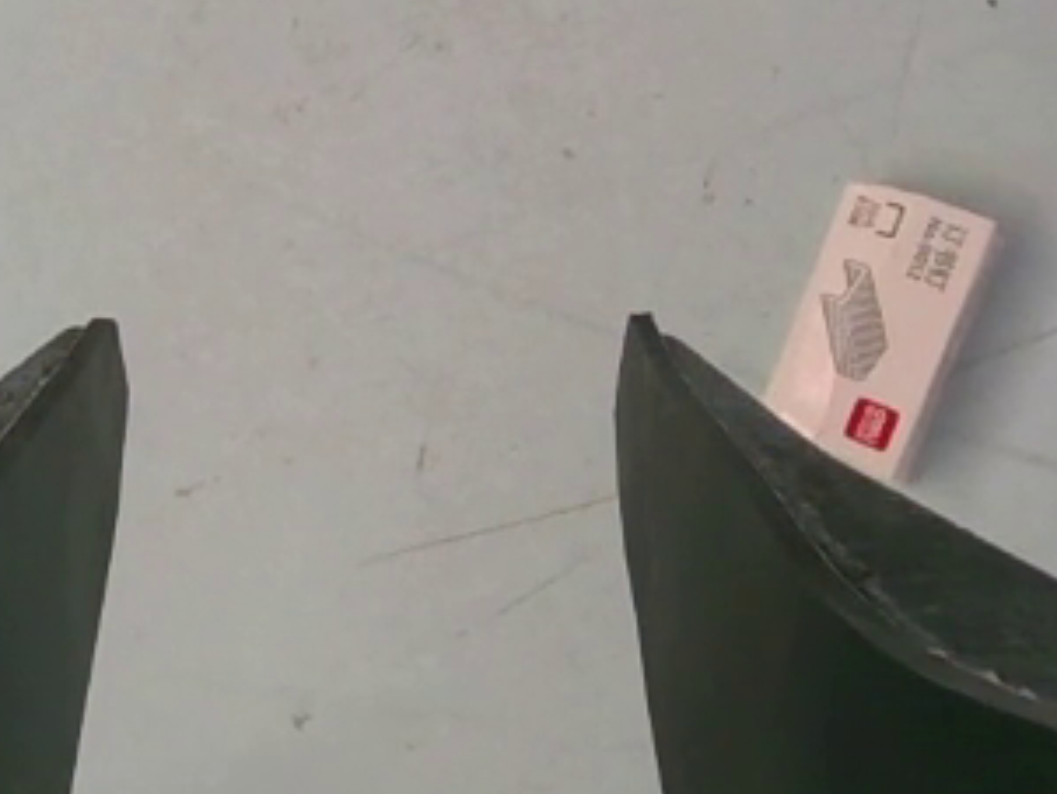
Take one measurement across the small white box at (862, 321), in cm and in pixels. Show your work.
Real span: about 3.0 cm
Endpoints: (802, 298), (952, 356)
Apparent span = sqrt((952 - 802)^2 + (356 - 298)^2) = 161 px
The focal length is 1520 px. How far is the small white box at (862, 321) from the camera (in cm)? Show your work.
Distance from the camera = focal length * real span / apparent span = 1520 * 3.0 / 161 = 28.3 cm
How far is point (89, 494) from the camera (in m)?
0.135
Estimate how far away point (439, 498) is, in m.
0.336
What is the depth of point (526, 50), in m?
0.355
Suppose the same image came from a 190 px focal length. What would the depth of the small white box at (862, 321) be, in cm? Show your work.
Distance from the camera = focal length * real span / apparent span = 190 * 3.0 / 161 = 3.5 cm
